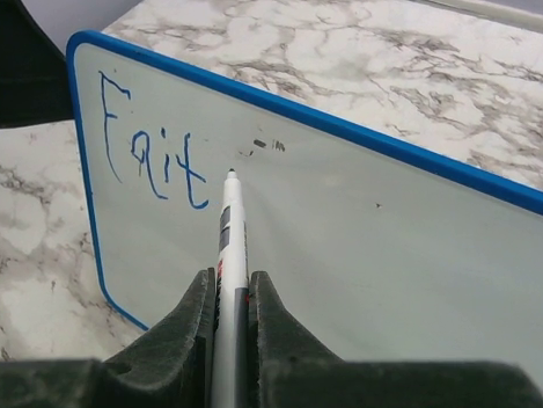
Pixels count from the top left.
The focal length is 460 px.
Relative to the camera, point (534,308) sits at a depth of 165 millimeters.
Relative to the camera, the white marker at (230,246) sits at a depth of 152 millimeters.
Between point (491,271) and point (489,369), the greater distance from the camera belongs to point (491,271).
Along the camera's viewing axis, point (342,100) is 496 millimeters out.
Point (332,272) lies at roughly 210 millimeters from the camera.
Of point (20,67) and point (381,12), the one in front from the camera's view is point (20,67).
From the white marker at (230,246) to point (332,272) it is 74 millimeters.
